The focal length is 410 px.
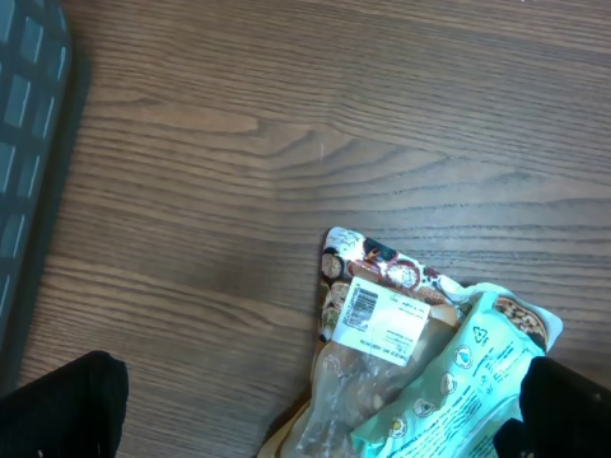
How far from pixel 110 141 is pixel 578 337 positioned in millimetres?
342

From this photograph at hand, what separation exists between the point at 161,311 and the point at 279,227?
0.099 m

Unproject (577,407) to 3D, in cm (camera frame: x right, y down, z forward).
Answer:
(5.0, 3.3, 7.4)

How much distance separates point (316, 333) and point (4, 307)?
0.187 meters

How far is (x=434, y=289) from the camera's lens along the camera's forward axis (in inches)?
9.72

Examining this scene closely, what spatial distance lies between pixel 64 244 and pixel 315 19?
9.26 inches

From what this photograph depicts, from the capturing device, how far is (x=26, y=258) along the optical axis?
28.5 centimetres

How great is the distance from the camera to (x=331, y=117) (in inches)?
11.10

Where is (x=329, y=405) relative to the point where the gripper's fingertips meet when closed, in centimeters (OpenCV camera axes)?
(1.1, 6.6, 13.8)

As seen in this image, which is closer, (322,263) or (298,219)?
(322,263)

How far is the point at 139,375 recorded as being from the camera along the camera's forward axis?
0.282 m

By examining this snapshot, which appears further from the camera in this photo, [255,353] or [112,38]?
[112,38]

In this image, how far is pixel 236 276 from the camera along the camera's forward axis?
0.280 m

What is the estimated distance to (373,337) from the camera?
237mm

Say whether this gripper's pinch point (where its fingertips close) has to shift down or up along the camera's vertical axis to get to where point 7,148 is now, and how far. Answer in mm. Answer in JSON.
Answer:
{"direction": "up", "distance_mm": 75}

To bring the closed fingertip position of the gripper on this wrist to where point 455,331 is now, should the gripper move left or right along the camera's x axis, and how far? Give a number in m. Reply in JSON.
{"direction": "right", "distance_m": 0.085}

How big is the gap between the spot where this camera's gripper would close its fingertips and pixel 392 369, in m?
0.158

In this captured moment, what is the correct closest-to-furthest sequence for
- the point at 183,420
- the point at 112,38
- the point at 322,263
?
the point at 322,263 → the point at 183,420 → the point at 112,38

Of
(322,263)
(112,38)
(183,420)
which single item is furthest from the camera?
(112,38)

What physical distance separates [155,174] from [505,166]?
0.238 meters

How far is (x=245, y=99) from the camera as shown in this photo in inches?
11.32

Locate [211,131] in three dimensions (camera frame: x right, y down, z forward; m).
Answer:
(-0.065, -0.067, 0.288)

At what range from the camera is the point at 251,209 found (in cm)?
28.2

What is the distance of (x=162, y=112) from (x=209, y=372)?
181 millimetres

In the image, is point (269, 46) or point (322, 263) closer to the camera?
point (322, 263)

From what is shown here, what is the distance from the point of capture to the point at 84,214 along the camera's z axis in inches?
11.50

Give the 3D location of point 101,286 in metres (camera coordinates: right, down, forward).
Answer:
(-0.141, 0.040, 0.288)
